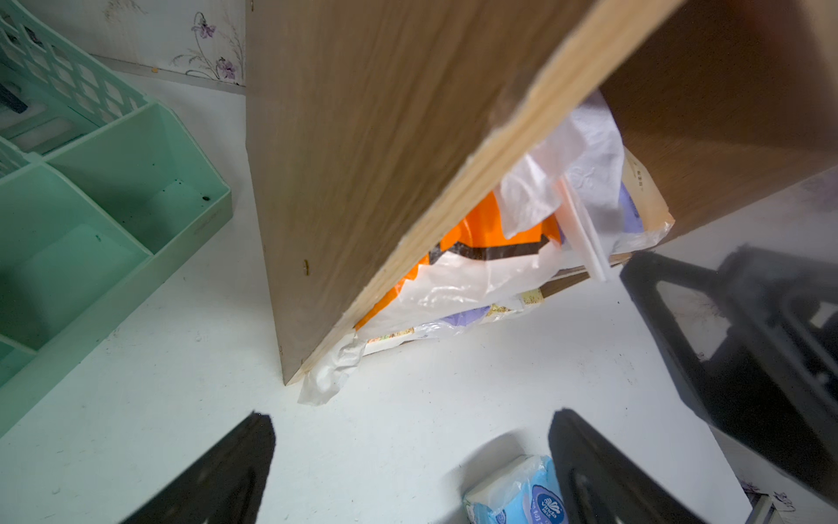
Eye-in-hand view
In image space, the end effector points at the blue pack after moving down.
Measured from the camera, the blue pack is 0.29 meters away.
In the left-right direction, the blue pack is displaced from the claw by 0.10 meters right.
